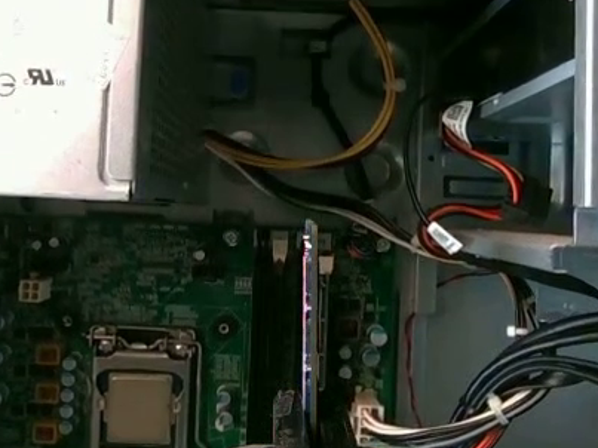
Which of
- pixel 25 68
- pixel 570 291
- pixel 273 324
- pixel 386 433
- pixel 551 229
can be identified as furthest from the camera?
pixel 273 324

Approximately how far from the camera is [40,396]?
27.3 centimetres

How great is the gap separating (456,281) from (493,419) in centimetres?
8.2

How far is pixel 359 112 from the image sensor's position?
29.3 centimetres

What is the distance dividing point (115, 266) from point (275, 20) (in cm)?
14.5

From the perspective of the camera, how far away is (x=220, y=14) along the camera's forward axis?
11.40 inches

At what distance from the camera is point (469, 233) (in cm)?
21.2

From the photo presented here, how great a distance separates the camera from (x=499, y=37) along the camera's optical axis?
0.676 ft

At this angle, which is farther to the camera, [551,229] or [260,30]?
[260,30]

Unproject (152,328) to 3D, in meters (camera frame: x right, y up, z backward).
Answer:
(-0.069, -0.049, -0.277)

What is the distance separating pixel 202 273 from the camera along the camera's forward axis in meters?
0.277

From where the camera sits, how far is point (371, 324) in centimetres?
28.3

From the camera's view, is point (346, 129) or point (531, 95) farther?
point (346, 129)

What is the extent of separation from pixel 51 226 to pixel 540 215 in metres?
0.215

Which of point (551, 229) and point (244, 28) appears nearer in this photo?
point (551, 229)

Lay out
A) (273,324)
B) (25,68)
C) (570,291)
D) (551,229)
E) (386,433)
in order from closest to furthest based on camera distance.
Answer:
(25,68) → (551,229) → (570,291) → (386,433) → (273,324)

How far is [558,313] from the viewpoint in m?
0.248

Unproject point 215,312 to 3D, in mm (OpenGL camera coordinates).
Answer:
(-40, -42, -281)

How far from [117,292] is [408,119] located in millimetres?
164

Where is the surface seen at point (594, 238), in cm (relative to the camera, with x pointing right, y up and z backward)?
(6.9, -0.3, -14.1)

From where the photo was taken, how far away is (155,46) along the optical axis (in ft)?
0.505

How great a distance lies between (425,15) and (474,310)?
14.8 cm

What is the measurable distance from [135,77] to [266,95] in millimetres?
158
